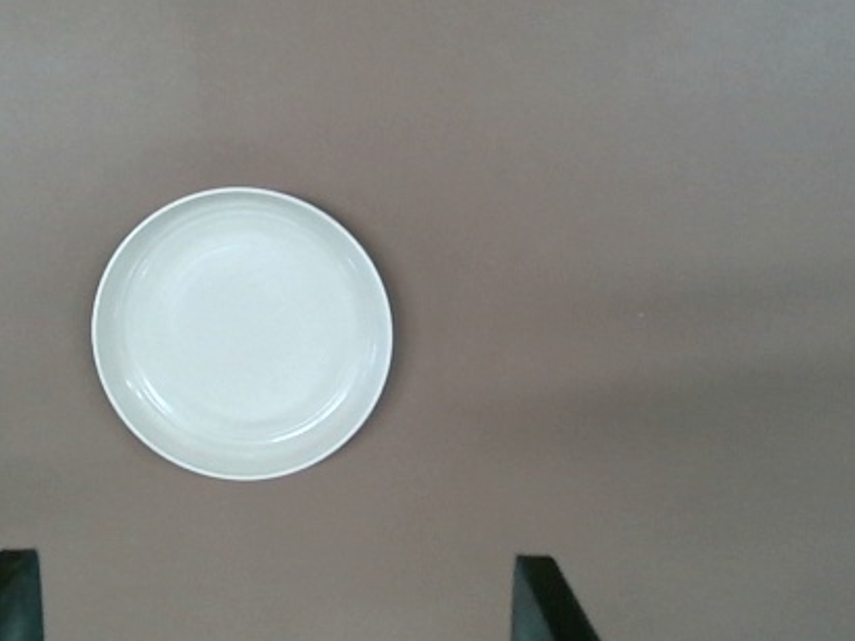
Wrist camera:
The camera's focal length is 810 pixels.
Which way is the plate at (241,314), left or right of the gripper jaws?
left
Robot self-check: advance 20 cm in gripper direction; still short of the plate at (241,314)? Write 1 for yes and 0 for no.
1
